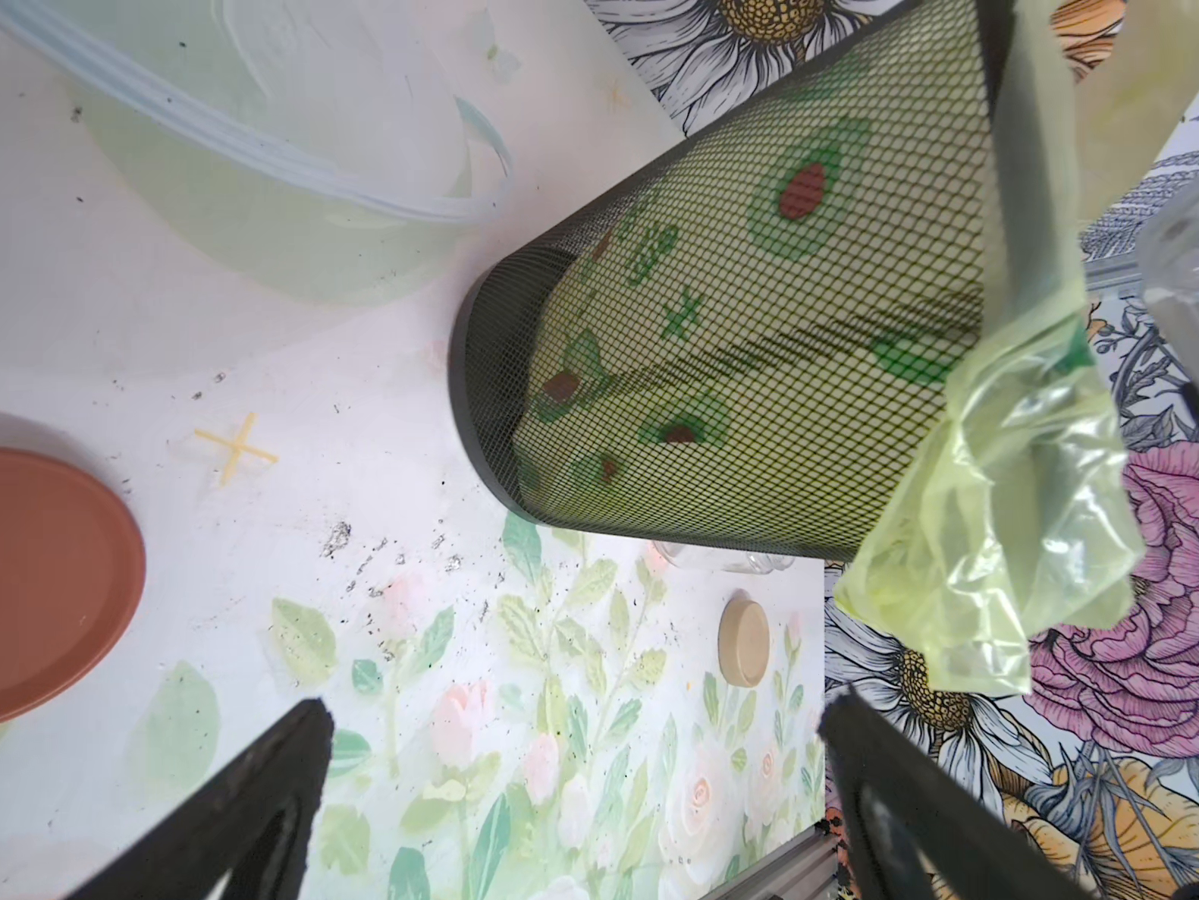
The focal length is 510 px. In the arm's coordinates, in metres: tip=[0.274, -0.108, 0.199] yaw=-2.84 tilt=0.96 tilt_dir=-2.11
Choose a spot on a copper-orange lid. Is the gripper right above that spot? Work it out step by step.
Copper-orange lid: at (7, 545)
Going straight down, the gripper lands at: (265, 598)
Error right in the picture ≈ -0.079 m
Error up in the picture ≈ 0.027 m
Picture right, in the arm's axes = (cos(yaw), sin(yaw)) = (cos(-2.84), sin(-2.84)) = (-0.955, -0.297)
Picture up, in the arm's axes = (-sin(yaw), cos(yaw)) = (0.297, -0.955)
Move = error right × picture right + error up × picture up = -0.079 × (-0.955, -0.297) + 0.027 × (0.297, -0.955) = (0.083, -0.002) m
New position = tip + move = (0.274, -0.108) + (0.083, -0.002) = (0.357, -0.110) m
Length of the move = √(0.083² + (-0.002)²) = 0.083 m
Lined up (within 0.02 m)? 0.083 ≥ 0.02, so no
